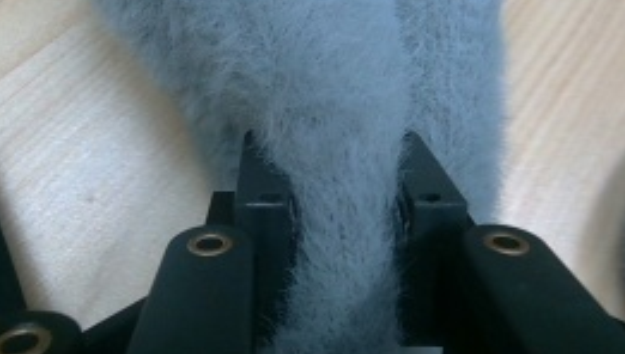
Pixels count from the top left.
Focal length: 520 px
If I'm looking through this camera, how far away is point x=369, y=132, in centimeters? Number only. 9.2
Depth of point x=604, y=300 from the viewer, in centimeters? Number only. 14.2
Point x=221, y=240 or point x=551, y=216: which one is nearer the camera? point x=221, y=240
Can you estimate how far point x=221, y=240 is from point x=551, y=216, in centimeters? Number only. 10.6
What's the range from the camera to point x=484, y=101, in centimeters? Number only. 13.4
What depth would a depth sensor at the camera report for point x=202, y=221, in centimeters? Number only. 13.2
Point x=267, y=214 is how far from the camera, in centimeters? Number only. 8.4
